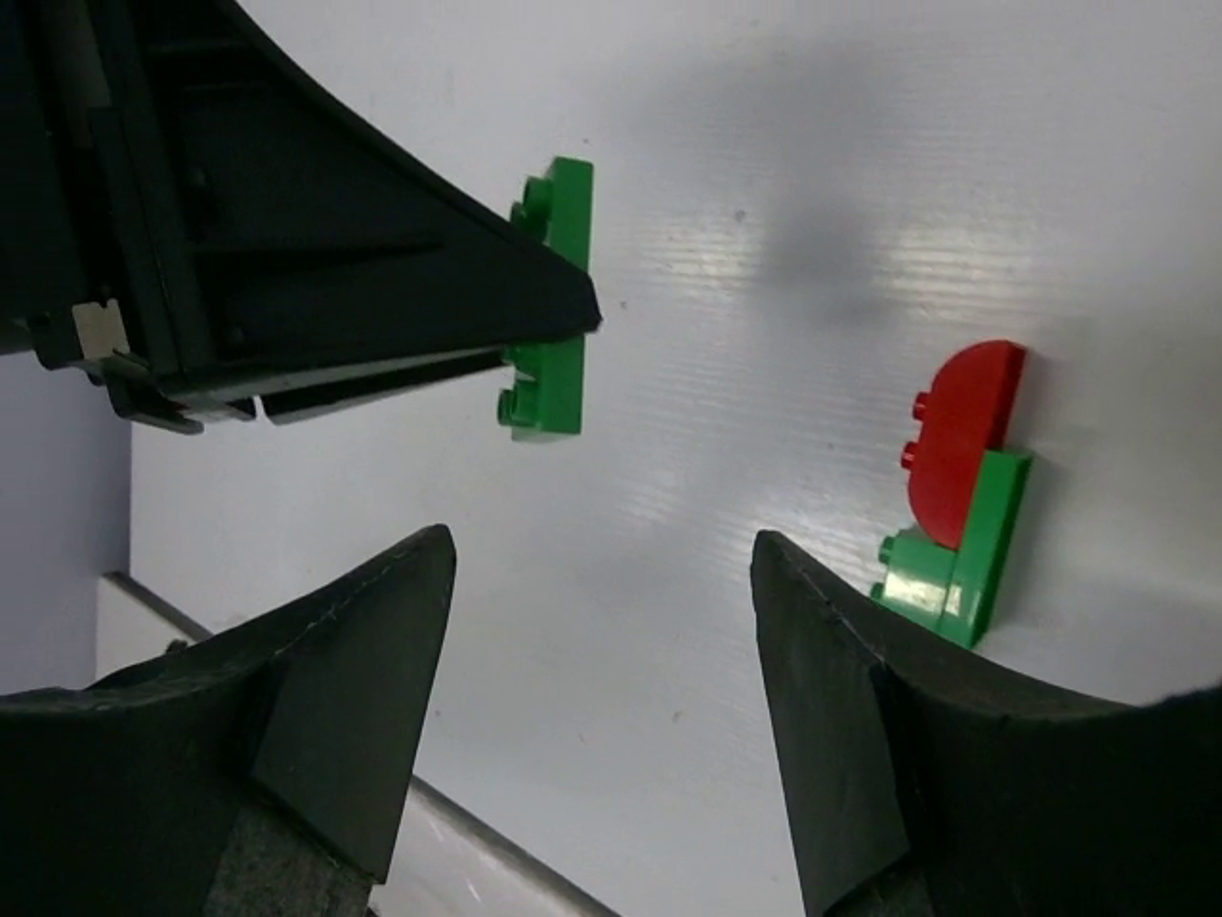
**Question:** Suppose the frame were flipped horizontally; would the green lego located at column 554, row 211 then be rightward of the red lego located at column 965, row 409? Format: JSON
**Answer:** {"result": "yes"}

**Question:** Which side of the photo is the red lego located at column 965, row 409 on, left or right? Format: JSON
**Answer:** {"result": "right"}

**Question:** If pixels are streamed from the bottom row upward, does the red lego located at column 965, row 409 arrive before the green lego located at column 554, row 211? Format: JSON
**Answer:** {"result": "yes"}

